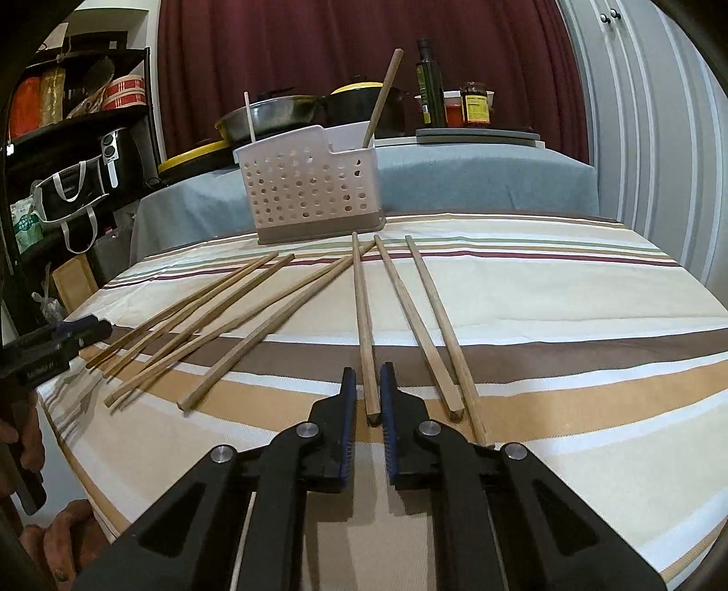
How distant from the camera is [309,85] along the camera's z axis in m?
0.837

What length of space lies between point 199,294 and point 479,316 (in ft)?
0.865

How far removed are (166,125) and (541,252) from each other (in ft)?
4.962

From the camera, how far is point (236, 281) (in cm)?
27.7

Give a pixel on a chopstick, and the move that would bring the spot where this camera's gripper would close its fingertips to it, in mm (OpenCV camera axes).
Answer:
(364,318), offset (-3, -29, 42)

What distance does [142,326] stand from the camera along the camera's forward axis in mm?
214

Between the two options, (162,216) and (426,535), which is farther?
(162,216)

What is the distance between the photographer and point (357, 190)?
320 mm

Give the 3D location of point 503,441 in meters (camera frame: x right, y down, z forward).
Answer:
(0.054, 0.053, 0.092)

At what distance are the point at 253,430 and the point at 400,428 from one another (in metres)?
0.073

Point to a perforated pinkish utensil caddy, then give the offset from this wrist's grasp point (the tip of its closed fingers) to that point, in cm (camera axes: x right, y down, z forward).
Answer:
(314, 191), offset (-6.8, -18.3, 19.8)

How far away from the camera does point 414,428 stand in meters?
0.081

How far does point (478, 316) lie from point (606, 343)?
0.087m

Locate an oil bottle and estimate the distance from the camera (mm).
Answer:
[428, 87], 500 mm

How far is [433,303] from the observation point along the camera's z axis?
180 millimetres

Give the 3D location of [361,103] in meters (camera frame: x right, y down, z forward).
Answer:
(-0.017, -0.505, 0.555)

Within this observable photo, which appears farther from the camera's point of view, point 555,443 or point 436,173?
point 436,173

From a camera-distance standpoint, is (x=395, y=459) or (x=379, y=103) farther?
(x=379, y=103)

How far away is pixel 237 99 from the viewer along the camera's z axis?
33.44 inches

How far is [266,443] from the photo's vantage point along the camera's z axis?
107 millimetres
